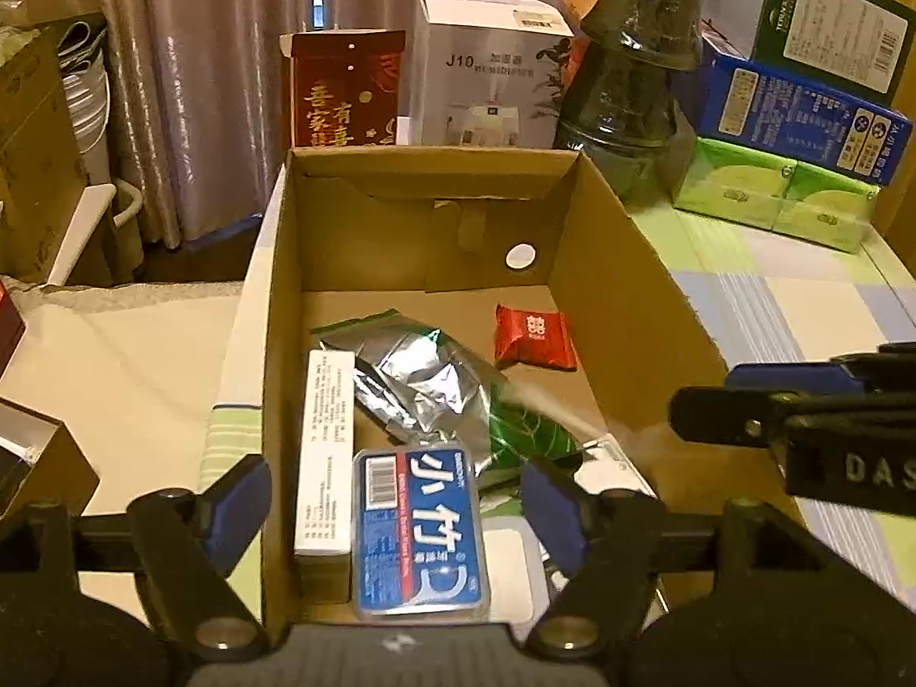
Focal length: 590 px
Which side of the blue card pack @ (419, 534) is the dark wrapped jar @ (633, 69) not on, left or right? Left
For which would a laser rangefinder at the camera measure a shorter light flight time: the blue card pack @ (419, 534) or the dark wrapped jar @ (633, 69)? The blue card pack
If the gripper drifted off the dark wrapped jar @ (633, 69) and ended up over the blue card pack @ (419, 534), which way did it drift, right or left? Left
